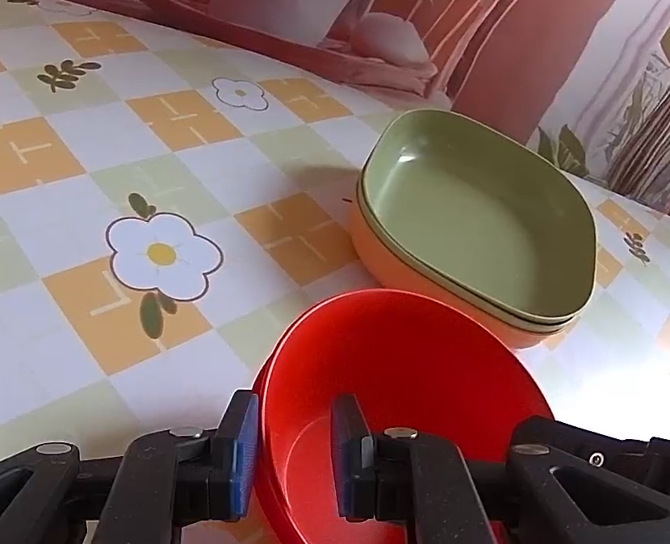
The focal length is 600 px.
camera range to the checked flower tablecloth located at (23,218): 0.258 m
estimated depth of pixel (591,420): 0.325 m
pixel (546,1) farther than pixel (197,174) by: 0.219 m
